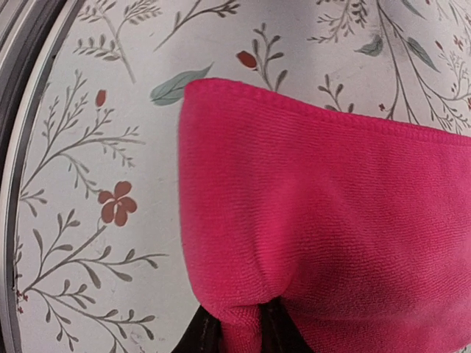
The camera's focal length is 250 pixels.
Query: For the TCP to reach the pinched pink cloth located at (x=335, y=213), what translation is needed in the TCP frame in inches?
Result: Shift 1.4 in to the right, 1.4 in up and 0.4 in forward.
